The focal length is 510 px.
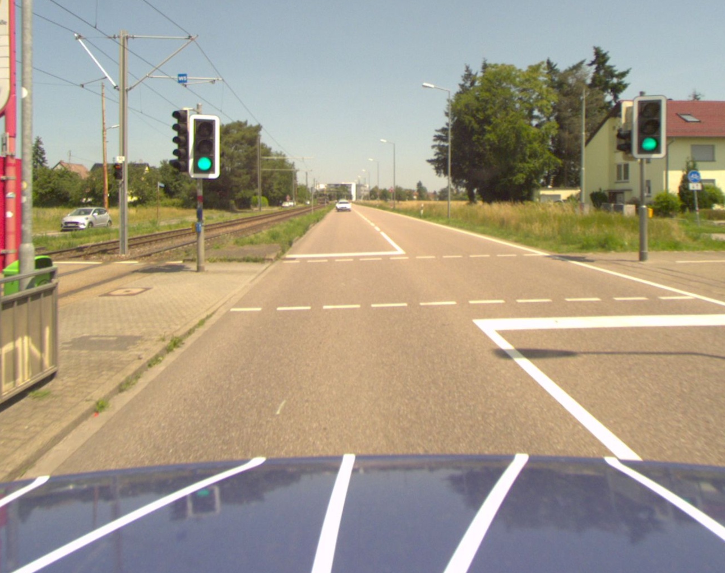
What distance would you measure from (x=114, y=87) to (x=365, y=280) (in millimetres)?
11643

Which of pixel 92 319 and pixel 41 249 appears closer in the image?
pixel 92 319

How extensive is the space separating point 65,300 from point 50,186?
270 ft

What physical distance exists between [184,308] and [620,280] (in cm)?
818

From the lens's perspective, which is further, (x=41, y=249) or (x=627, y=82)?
(x=627, y=82)

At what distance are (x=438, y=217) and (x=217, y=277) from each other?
1114 inches

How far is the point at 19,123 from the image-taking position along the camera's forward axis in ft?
12.3

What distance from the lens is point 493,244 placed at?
59.8ft

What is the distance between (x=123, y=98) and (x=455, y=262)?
467 inches

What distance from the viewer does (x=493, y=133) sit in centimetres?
5368

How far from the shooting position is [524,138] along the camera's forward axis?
2023 inches

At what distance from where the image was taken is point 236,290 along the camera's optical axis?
9990 millimetres

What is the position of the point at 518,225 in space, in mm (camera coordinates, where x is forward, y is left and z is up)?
(20784, -6361, 2557)

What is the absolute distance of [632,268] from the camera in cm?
1154

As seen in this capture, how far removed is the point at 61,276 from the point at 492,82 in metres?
57.3

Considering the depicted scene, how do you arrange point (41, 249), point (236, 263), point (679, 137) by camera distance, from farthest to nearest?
point (679, 137) → point (41, 249) → point (236, 263)

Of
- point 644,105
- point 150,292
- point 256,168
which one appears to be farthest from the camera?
point 256,168

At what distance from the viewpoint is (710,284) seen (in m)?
9.56

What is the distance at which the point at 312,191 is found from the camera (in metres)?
45.1

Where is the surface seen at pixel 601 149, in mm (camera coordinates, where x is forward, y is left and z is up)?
(46760, -22389, 12899)

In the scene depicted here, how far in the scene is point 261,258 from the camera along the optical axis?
13959 millimetres

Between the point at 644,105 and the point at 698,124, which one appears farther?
the point at 698,124

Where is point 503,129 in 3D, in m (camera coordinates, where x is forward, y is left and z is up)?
(53.00, -15.09, 16.88)
